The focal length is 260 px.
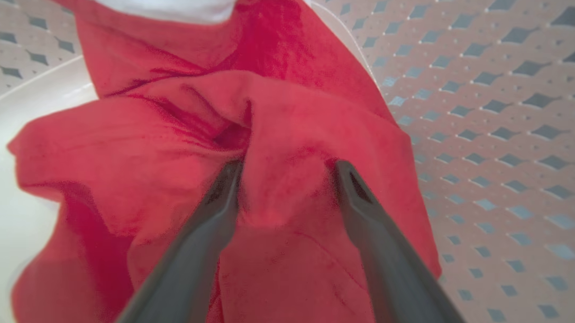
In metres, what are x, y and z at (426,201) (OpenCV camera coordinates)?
(0.076, 0.022, 0.138)

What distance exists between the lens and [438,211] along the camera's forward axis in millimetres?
133

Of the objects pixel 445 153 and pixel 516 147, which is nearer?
pixel 516 147

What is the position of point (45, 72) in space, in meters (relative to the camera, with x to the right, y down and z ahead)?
(-0.117, -0.043, 0.122)

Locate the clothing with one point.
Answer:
(286, 111)

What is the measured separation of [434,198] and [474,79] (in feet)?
0.214

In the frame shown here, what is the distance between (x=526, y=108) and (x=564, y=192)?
32mm

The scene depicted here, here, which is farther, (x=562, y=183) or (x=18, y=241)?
(x=18, y=241)

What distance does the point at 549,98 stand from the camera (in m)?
0.075

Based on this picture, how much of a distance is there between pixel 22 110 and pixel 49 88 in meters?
0.018

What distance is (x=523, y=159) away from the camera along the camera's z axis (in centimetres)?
9.0

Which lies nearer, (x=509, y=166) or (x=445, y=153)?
(x=509, y=166)

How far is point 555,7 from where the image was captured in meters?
0.062

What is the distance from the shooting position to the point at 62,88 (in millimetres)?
133

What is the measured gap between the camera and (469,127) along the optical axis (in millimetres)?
104

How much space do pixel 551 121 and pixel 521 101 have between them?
1.1 centimetres

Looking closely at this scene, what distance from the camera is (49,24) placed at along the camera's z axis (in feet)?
0.332

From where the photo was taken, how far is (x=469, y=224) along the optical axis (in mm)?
119
